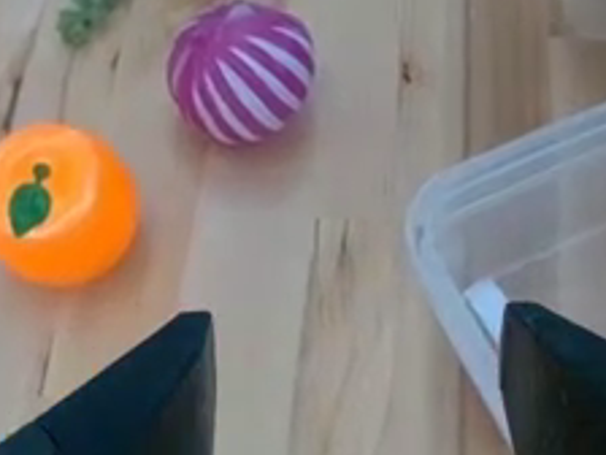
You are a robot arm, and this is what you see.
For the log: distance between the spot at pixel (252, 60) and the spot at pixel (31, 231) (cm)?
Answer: 9.5 cm
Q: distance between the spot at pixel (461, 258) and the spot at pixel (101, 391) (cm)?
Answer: 22.0 cm
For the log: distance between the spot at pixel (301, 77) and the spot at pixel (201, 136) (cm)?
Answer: 5.1 cm
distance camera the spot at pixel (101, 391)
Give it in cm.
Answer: 8.1 cm
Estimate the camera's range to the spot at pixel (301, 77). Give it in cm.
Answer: 31.0 cm
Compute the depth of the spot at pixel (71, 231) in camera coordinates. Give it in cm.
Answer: 27.1 cm
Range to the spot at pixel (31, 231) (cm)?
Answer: 26.6 cm
